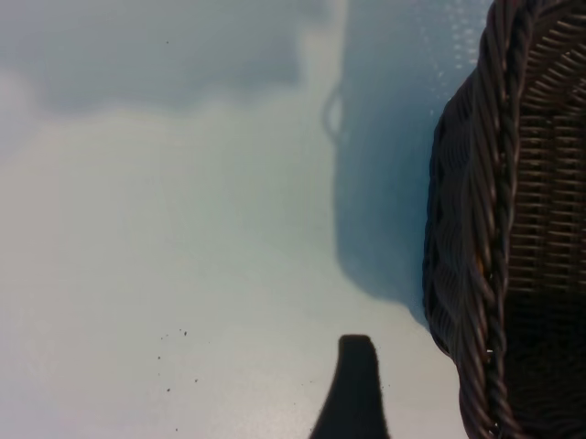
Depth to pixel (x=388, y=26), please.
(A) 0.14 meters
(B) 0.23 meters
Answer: (B)
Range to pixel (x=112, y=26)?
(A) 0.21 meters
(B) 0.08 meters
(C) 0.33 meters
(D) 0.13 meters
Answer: (A)
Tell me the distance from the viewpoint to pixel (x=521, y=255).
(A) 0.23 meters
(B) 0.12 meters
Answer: (A)
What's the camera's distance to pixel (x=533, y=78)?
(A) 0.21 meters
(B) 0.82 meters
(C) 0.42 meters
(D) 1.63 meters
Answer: (A)
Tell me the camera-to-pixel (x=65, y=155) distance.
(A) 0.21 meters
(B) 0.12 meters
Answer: (A)
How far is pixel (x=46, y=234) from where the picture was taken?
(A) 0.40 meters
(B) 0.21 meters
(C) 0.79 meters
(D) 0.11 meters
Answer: (B)
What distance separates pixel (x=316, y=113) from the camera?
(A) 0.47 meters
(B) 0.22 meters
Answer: (B)
